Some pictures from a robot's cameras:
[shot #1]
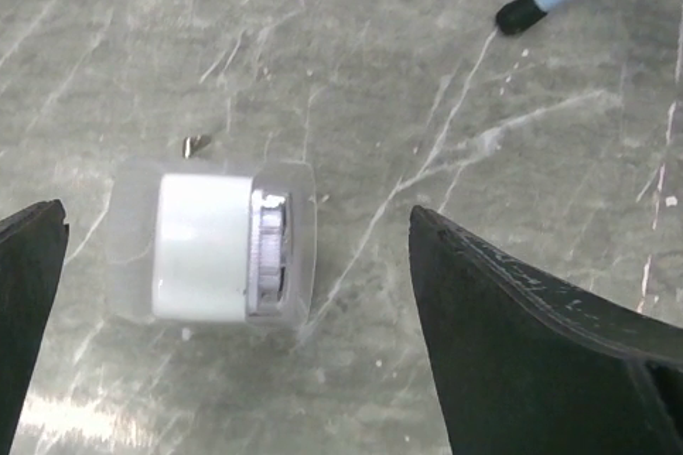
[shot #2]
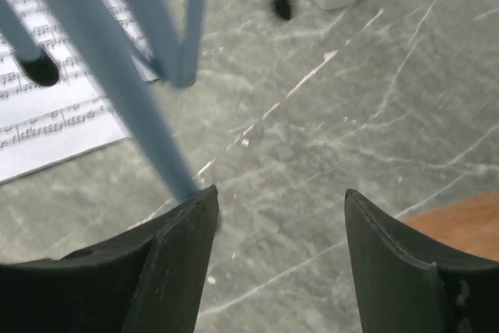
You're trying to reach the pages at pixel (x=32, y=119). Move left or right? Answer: left
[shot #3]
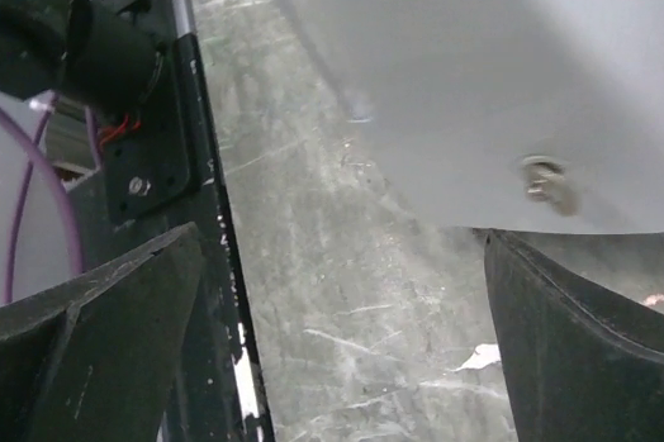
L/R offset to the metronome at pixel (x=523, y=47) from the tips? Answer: right by 4.6 centimetres
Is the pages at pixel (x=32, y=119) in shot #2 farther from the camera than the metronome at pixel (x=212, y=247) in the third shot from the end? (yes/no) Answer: yes
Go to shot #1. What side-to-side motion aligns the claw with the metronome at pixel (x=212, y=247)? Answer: left by 0.6 centimetres
